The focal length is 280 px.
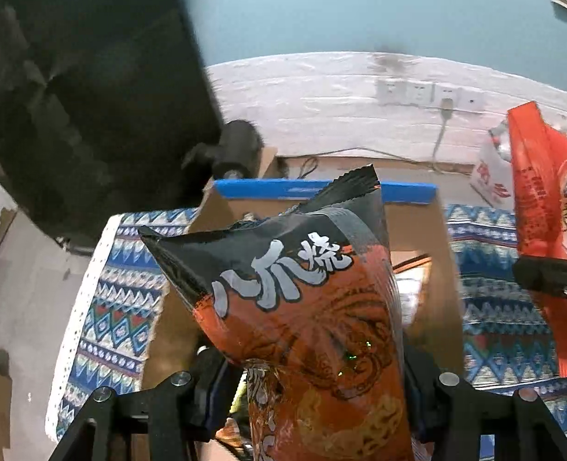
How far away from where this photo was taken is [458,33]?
0.505 m

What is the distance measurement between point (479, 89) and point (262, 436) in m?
0.925

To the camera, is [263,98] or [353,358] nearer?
[353,358]

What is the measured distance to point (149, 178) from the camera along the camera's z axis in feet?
2.010

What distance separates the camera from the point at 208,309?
0.237ft

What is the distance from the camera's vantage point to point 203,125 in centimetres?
79.8

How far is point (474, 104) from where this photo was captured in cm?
65.3

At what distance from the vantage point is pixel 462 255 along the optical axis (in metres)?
0.283

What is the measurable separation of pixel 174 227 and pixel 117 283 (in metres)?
0.127

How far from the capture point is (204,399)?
70mm

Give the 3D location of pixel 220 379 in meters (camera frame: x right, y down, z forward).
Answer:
(-0.021, 0.046, 0.079)

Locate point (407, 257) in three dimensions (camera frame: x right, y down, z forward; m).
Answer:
(0.146, 0.030, 0.310)

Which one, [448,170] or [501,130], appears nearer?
[501,130]

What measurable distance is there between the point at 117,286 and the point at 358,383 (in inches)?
16.23

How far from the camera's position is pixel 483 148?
664 mm

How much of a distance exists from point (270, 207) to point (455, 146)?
0.805m

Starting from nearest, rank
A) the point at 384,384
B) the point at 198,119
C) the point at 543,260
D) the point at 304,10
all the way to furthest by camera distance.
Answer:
the point at 384,384 < the point at 543,260 < the point at 304,10 < the point at 198,119

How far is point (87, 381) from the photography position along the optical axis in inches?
11.09

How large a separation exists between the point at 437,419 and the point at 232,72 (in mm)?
903

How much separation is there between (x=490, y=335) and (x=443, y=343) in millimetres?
98

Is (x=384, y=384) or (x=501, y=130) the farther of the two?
(x=501, y=130)

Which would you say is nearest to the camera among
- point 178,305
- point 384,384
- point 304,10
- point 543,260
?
point 384,384

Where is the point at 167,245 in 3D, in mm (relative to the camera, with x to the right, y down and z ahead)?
(-35, 4, 81)
